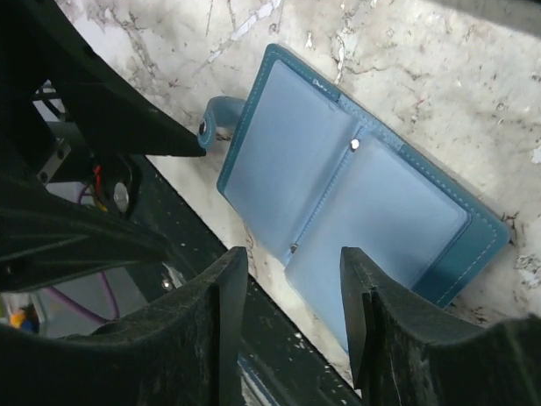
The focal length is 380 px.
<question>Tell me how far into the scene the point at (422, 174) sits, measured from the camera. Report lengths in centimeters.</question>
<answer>~15.4 centimeters</answer>
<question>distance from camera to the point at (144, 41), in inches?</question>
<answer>~13.1 inches</answer>
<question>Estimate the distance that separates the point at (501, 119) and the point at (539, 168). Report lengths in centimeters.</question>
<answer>~2.3 centimeters</answer>
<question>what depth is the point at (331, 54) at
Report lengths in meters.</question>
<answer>~0.190 meters</answer>
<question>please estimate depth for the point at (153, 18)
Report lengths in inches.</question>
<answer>~12.5 inches</answer>
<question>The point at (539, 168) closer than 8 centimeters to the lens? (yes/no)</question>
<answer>No</answer>
